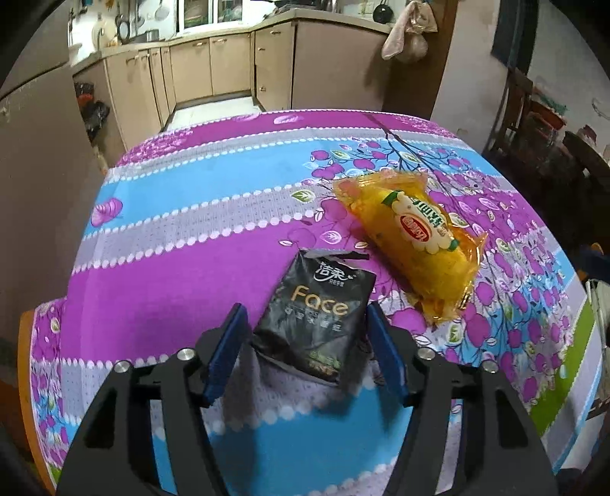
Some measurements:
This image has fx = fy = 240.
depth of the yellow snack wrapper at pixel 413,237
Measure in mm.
124

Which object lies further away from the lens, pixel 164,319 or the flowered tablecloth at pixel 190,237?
flowered tablecloth at pixel 190,237

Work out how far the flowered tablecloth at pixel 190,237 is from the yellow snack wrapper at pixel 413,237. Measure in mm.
149

